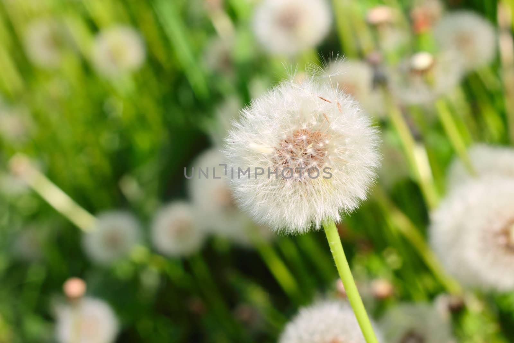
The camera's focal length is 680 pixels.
**Question:** Looking at the brown seed center @ (301, 155), how wide is it?
**Answer:** 1.5 cm

**Question:** The brown seed center @ (301, 155) vs the green stem @ (415, 240), which is nearer the lens?
**Answer:** the brown seed center

**Question:** Roughly how long would you say the blurred dandelion @ (467, 38) is?
**Answer:** 3.7 cm

**Question:** Give me the width of the dandelion seed @ (291, 154), please.
**Answer:** 4.6 cm

**Question:** How far does the camera sit from the blurred dandelion @ (467, 38)?
**Answer:** 38.4 cm

